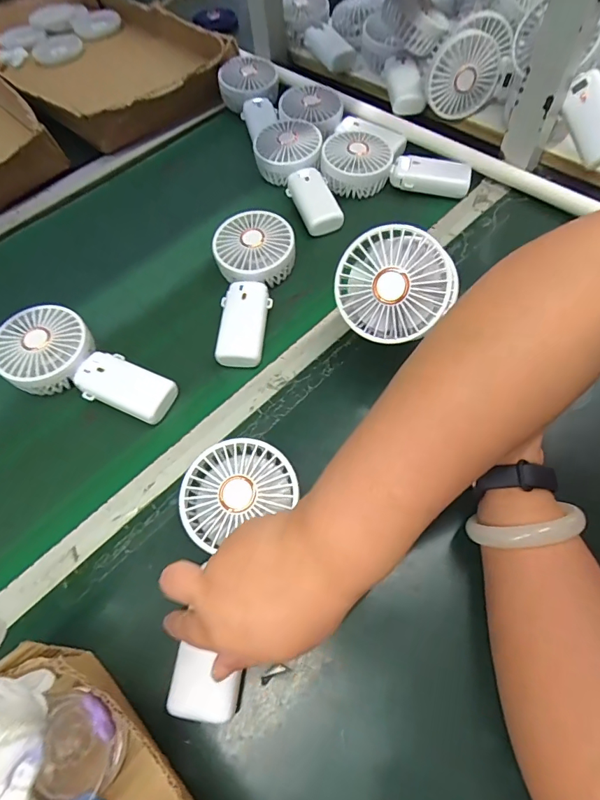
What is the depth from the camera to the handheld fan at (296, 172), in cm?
55.7
